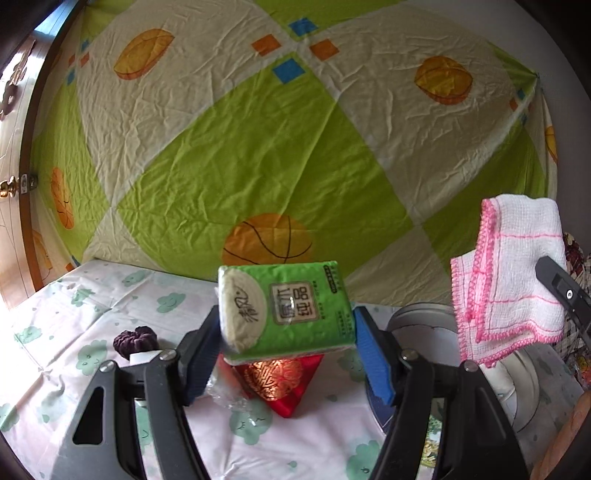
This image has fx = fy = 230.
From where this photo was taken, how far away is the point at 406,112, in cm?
27.3 centimetres
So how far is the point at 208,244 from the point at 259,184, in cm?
13.1 centimetres
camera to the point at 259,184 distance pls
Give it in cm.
32.0 centimetres
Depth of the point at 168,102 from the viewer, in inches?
10.7 inches
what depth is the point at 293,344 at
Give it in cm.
9.8 centimetres
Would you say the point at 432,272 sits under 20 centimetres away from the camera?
no
